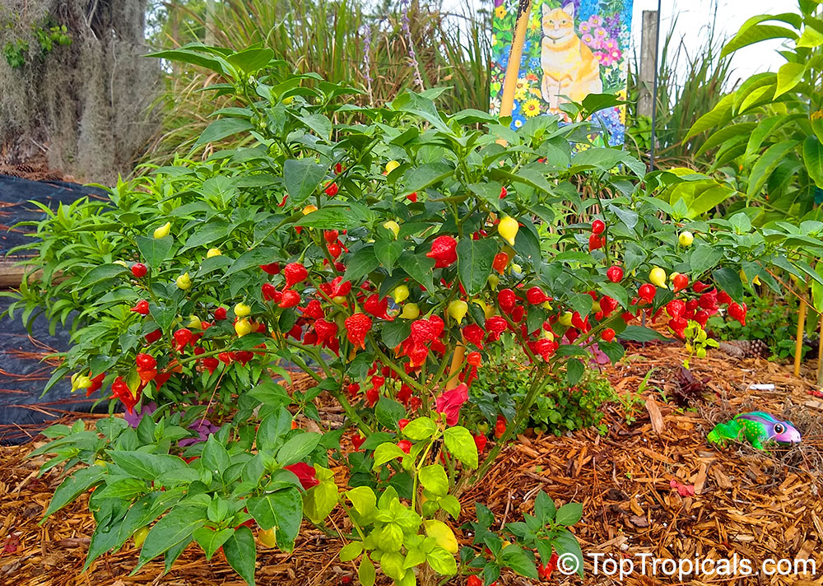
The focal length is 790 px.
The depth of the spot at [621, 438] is 1.20 m.
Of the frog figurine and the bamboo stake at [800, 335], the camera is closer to the frog figurine.
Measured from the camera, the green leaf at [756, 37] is 1.30 m away.
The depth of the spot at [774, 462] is 1.12 m.
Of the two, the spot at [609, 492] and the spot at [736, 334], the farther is the spot at [736, 334].
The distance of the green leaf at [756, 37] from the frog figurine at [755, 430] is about 0.64 m.
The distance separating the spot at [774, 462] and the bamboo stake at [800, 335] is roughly 0.33 m.
